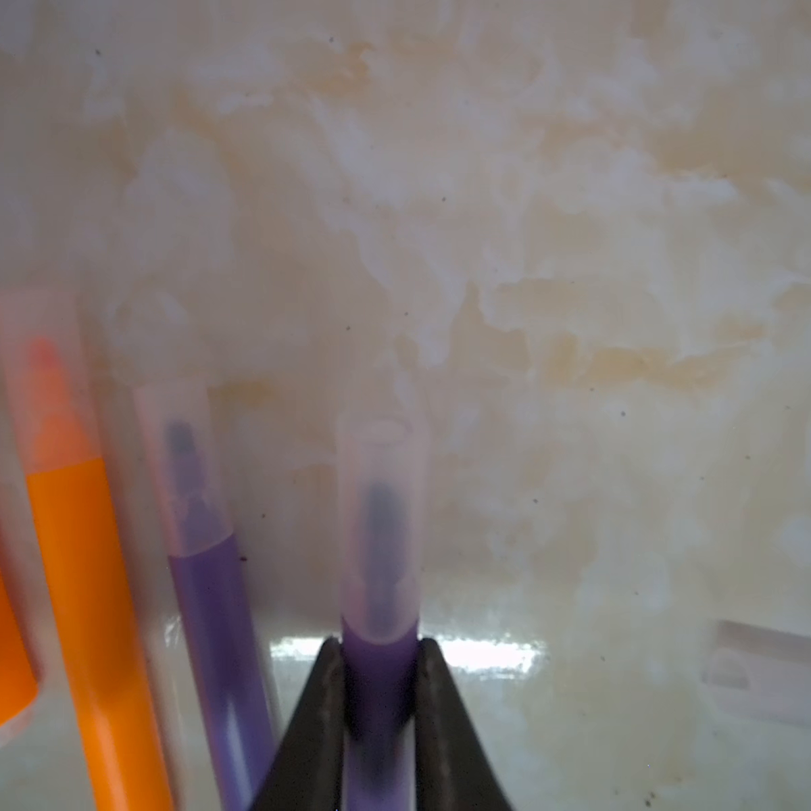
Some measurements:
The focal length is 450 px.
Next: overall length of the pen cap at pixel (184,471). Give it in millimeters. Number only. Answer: 38
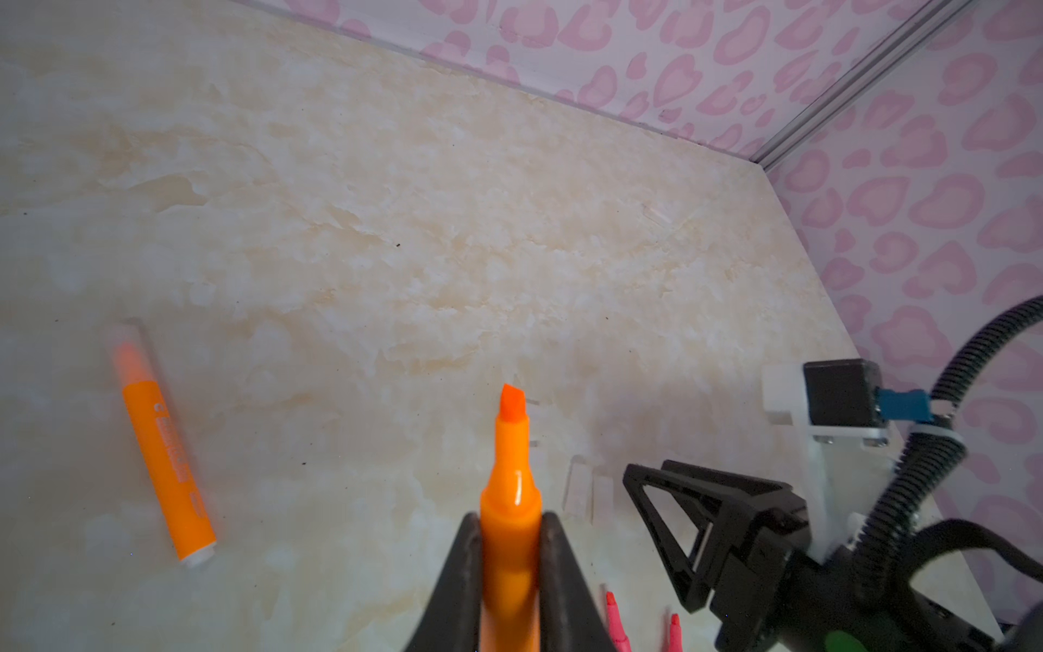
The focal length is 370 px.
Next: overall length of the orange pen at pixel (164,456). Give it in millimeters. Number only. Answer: 141
